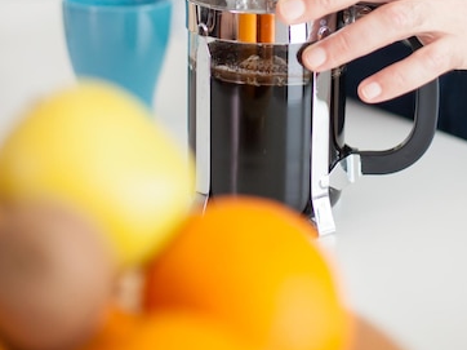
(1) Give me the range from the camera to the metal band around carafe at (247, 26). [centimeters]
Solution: ~104.0cm
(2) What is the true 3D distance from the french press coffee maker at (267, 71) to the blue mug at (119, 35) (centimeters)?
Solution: ~20.4cm
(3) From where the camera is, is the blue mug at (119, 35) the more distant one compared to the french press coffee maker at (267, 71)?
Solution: yes
